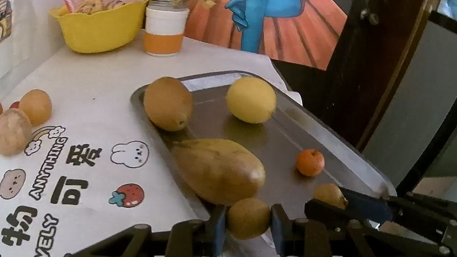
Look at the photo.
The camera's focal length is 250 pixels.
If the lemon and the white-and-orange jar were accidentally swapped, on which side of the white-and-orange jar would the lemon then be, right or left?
Left
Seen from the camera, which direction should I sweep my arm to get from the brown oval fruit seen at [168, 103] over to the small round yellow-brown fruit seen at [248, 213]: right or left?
Right
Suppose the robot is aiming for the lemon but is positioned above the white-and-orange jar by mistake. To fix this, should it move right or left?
Right
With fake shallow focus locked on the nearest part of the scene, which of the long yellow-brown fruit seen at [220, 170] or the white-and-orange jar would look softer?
The white-and-orange jar
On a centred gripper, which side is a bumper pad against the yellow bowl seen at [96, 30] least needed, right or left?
Right
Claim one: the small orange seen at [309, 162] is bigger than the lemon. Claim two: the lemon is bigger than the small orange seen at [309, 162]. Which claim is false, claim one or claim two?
Claim one
